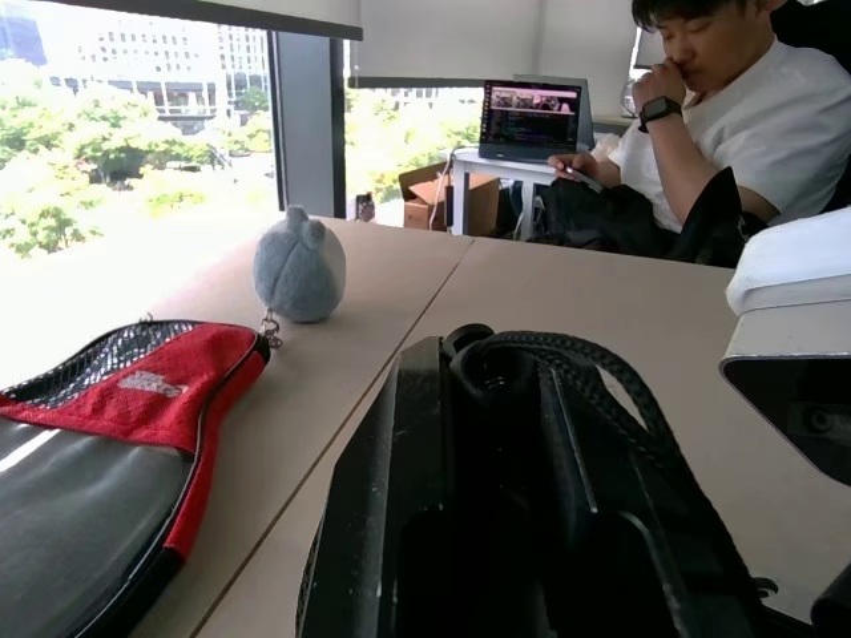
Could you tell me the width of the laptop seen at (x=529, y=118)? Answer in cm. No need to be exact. Close to 22 centimeters.
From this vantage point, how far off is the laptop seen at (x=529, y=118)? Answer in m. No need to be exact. 1.14 meters.
